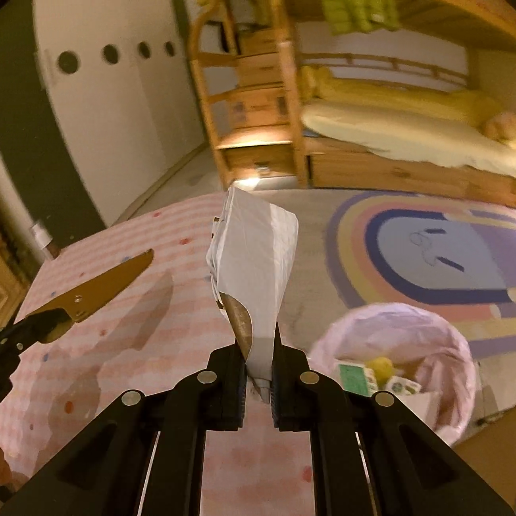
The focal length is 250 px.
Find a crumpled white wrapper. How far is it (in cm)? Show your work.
Location: (254, 257)
Endpoints: (212, 288), (282, 300)
Apparent size = √((282 − 212)² + (300 − 288)²) = 71 px
Actual size ≈ 3.2 cm
Depth = focal length × actual size / apparent size = 250 × 3.2 / 71 = 11.3 cm
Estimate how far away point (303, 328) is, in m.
0.680
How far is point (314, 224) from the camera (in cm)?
101.6
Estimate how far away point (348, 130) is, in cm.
93.6
